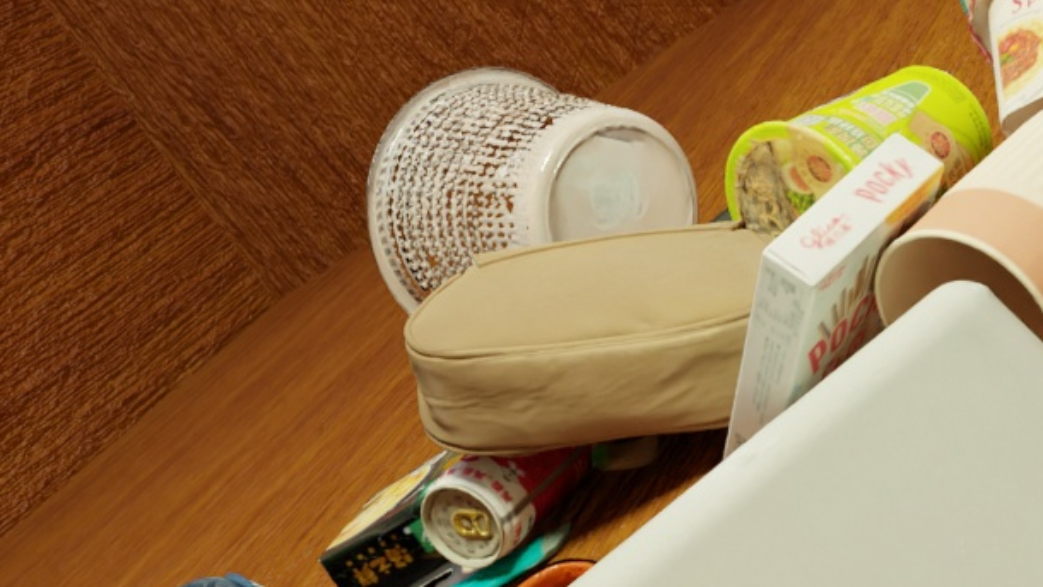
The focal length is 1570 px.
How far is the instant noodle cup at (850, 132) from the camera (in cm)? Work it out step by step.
Opposite edges: (724, 187), (984, 110)
Actual size ≈ 15.0 cm
Apparent size = √((984 - 724)² + (187 - 110)²) = 271 px
Distance = focal length × actual size / apparent size = 1570 × 15.0 / 271 = 86.9 cm
